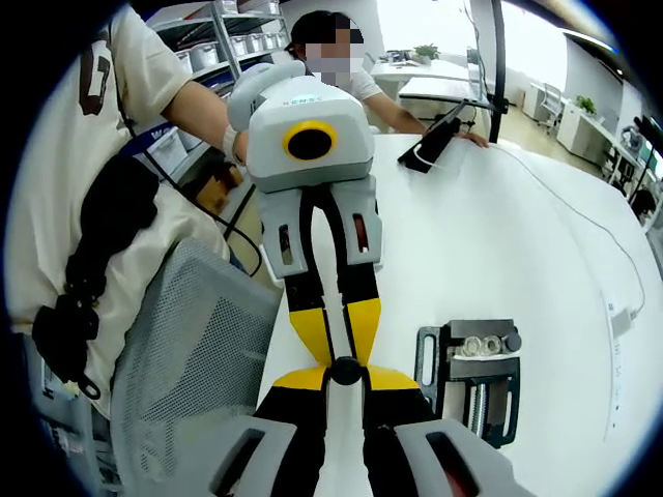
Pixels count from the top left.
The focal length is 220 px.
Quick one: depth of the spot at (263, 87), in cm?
It's 8.9 centimeters away.
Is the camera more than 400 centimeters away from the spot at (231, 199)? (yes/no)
no
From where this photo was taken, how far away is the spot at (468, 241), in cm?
About 29.0 centimeters.
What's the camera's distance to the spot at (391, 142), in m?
It's roughly 0.488 meters from the lens.
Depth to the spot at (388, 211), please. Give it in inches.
The spot at (388, 211) sits about 13.8 inches away.
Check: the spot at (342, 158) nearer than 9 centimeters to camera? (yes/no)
no
